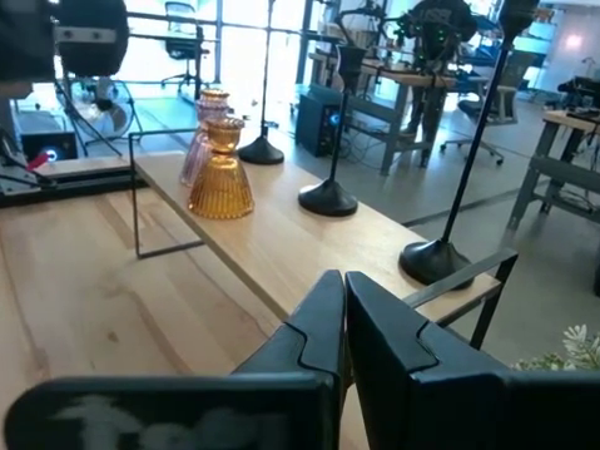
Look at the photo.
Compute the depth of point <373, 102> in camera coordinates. Around 3.600 metres
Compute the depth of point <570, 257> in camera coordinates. Around 2.560 metres
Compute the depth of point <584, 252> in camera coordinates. Around 2.648 metres
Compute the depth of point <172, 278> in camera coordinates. Around 0.558 metres
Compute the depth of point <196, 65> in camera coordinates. Around 4.508 metres
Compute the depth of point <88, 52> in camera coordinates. Around 0.315 metres
